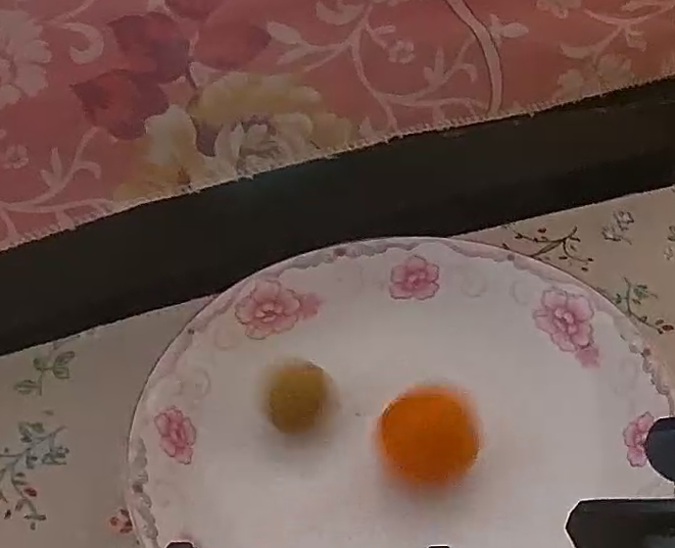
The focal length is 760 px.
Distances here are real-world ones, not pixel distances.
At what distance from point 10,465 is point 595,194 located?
0.989 feet

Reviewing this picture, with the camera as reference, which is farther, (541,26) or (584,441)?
(541,26)

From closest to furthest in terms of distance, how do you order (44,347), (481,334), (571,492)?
(571,492) < (481,334) < (44,347)

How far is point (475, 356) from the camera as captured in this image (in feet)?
0.93

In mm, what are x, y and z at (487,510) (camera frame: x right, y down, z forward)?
(49, 76, 236)

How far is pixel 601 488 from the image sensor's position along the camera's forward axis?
0.23 metres

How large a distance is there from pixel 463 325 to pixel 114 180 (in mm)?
148

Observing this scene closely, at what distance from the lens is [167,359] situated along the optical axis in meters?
0.26

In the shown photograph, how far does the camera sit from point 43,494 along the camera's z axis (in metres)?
0.26

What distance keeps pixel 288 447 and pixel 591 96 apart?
0.719ft

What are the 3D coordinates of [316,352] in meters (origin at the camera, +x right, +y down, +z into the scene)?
(-0.008, 0.030, 0.288)

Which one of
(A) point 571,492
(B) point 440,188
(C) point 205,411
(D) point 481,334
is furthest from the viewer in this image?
(B) point 440,188

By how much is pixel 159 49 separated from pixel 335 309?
0.12m

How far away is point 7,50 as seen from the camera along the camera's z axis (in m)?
0.27

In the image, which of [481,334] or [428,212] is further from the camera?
[428,212]

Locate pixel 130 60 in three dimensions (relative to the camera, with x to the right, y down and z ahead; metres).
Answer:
(-0.079, -0.085, 0.284)

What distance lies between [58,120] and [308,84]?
10.1cm

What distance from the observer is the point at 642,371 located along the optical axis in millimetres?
246

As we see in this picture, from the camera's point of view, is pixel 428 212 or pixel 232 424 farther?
pixel 428 212

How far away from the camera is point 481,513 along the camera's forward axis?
23.6 centimetres

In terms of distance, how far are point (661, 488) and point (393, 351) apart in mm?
114

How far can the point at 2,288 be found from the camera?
11.88 inches

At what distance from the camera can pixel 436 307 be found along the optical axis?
0.30 metres
